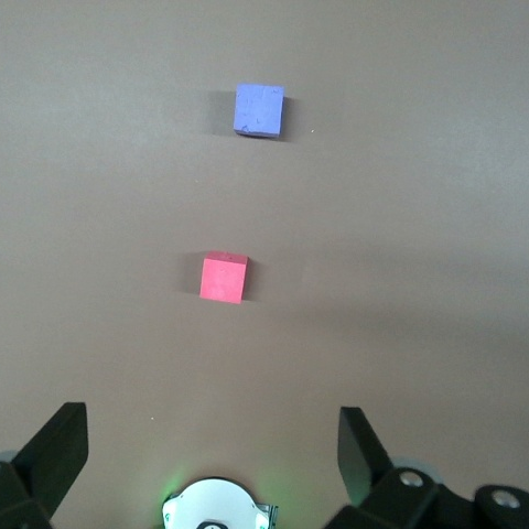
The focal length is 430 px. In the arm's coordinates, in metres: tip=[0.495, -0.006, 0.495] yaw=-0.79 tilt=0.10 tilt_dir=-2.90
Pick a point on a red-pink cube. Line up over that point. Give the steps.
Red-pink cube: at (223, 269)
Where the gripper would land: (250, 252)
Gap right in the image ≈ -0.037 m
Gap up in the image ≈ -0.016 m
Image right, in the arm's axes = (cos(yaw), sin(yaw)) = (cos(-0.79), sin(-0.79)) = (0.704, -0.710)
Image up, in the arm's axes = (-sin(yaw), cos(yaw)) = (0.710, 0.704)
Move = gap right × image right + gap up × image up = -0.037 × (0.704, -0.710) + (-0.016) × (0.710, 0.704) = (-0.037, 0.015) m
New position = tip + move = (0.495, -0.006) + (-0.037, 0.015) = (0.458, 0.009) m
Distance to move = √((-0.037)² + 0.015²) = 0.040 m
Lined up before the move (within 0.02 m)? 0.040 ≥ 0.02, so no
